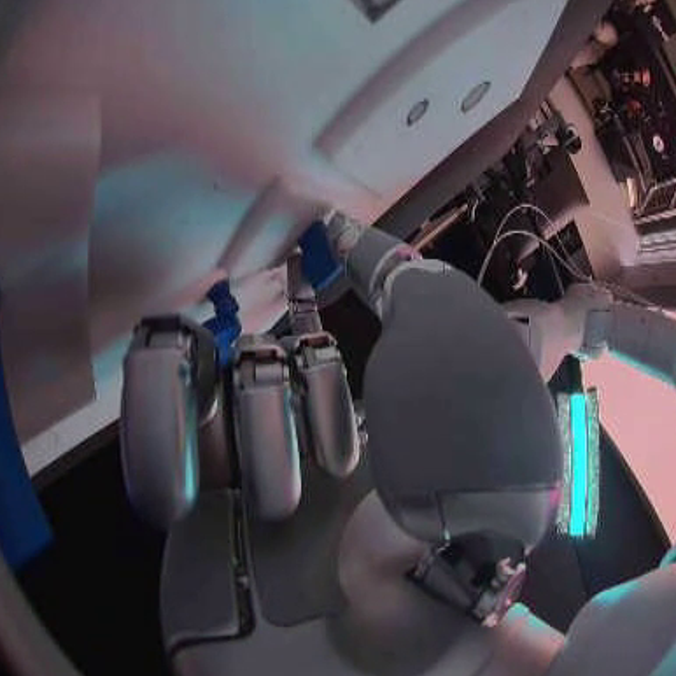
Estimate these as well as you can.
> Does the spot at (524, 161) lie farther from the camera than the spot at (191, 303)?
yep
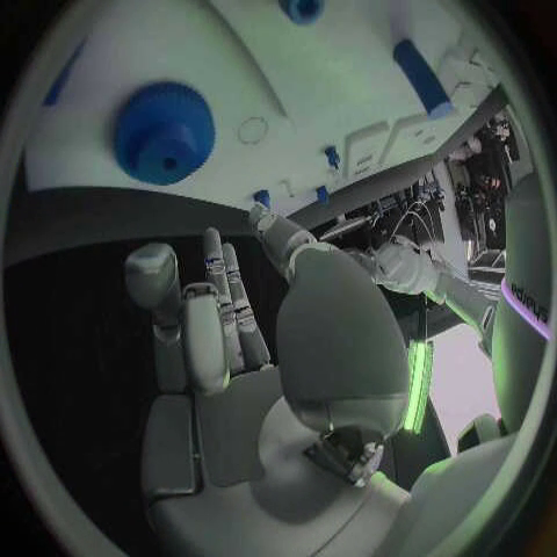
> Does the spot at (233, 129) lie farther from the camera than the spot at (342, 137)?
nope
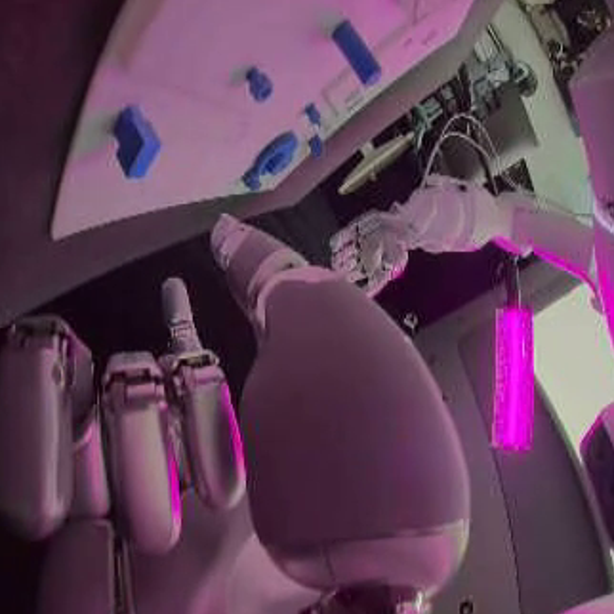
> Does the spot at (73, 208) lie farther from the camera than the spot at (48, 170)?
yep
